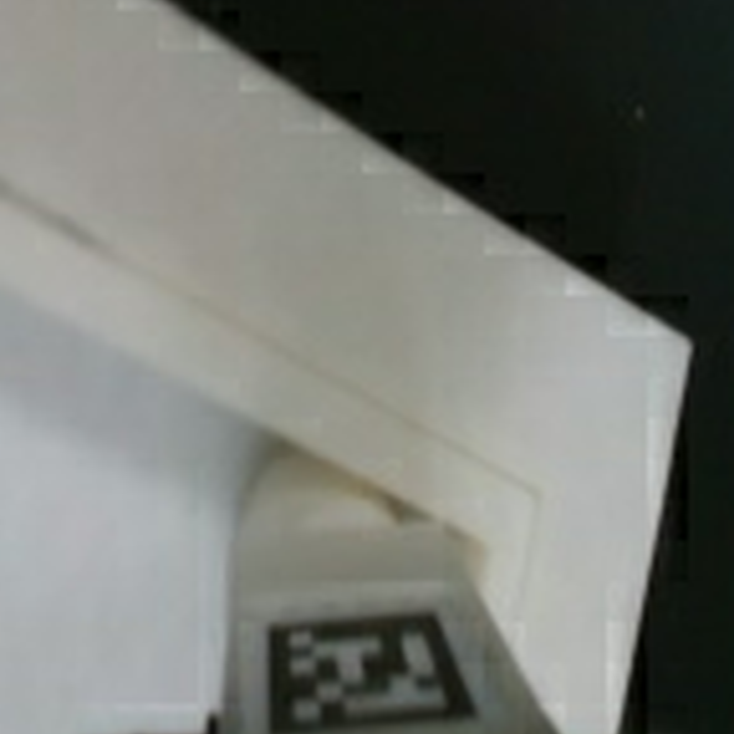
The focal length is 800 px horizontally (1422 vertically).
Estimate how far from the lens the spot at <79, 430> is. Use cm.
14.0 cm
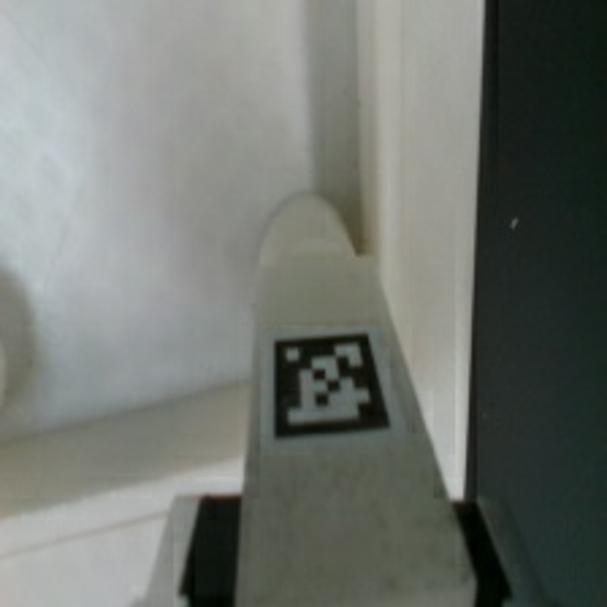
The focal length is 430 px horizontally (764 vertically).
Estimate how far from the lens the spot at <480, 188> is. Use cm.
14.8 cm
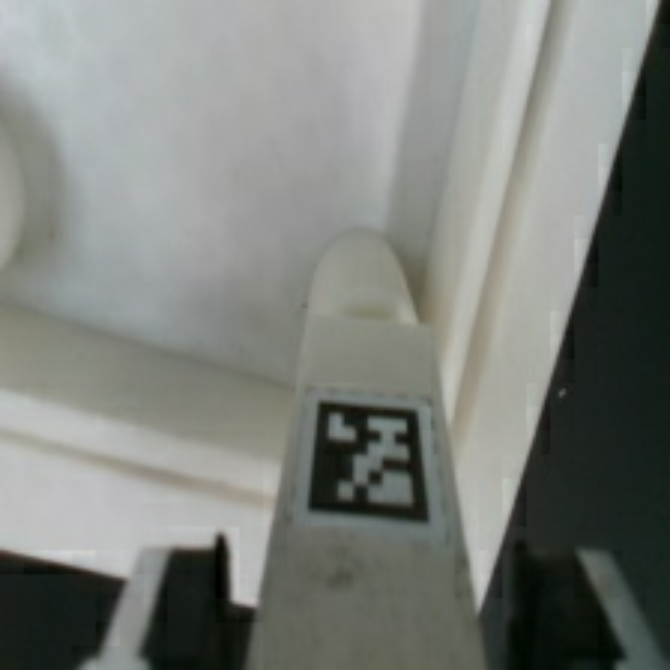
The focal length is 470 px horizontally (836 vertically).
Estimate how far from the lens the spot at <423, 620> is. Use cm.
6.6 cm
